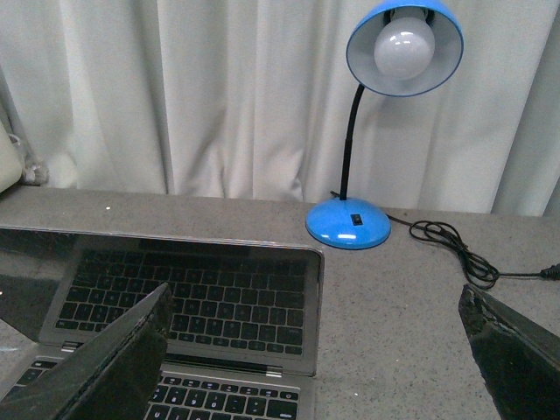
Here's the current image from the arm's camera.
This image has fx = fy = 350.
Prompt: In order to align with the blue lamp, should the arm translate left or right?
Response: Right

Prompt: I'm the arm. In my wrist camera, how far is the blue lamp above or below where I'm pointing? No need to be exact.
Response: Up: 4 centimeters

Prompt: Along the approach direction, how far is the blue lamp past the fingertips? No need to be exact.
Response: Roughly 32 centimeters

